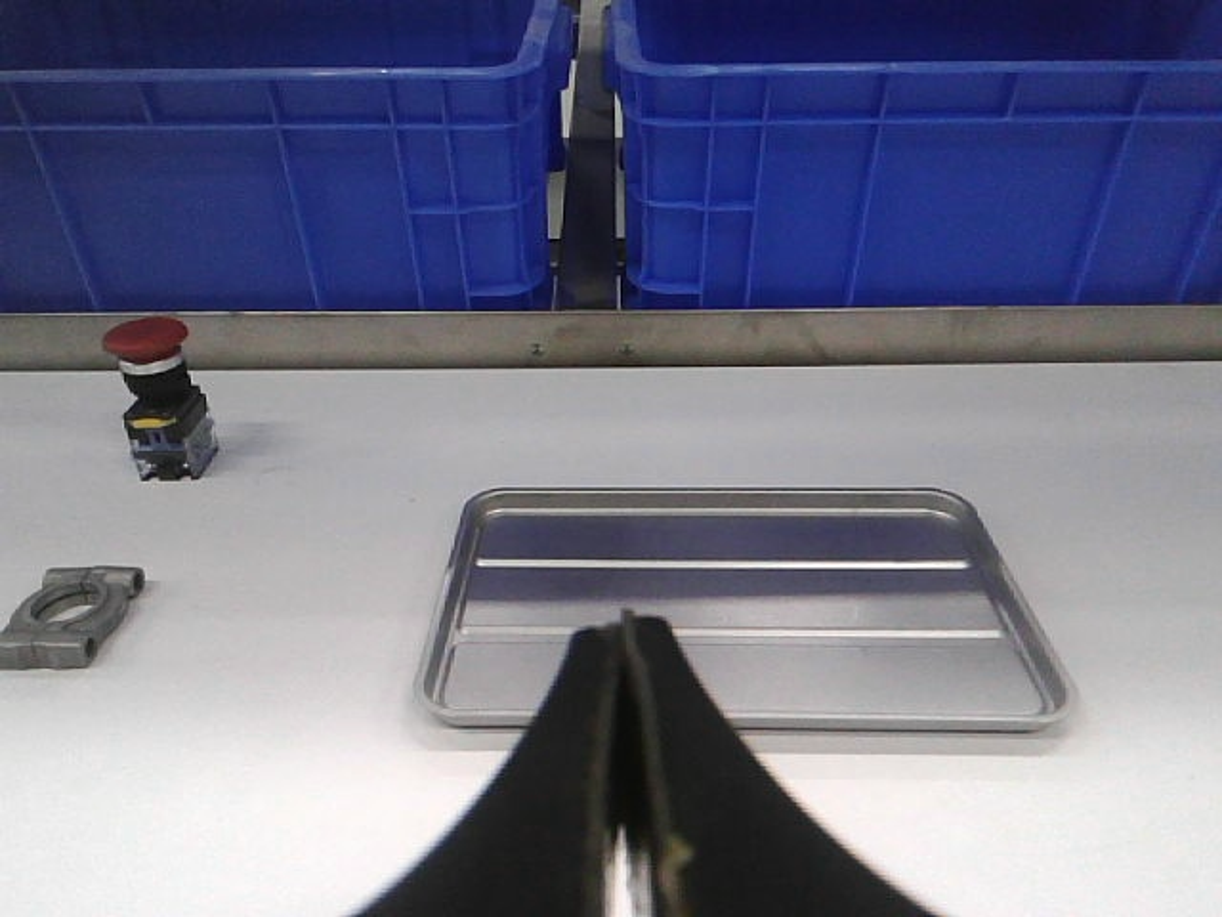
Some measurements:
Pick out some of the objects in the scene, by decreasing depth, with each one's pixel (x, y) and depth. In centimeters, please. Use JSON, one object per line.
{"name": "blue plastic bin", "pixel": [157, 155], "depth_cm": 53.4}
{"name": "blue plastic bin", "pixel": [779, 153], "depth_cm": 53.1}
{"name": "silver metal tray", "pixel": [795, 610], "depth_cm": 38.9}
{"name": "gray metal bracket", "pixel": [63, 625], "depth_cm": 37.3}

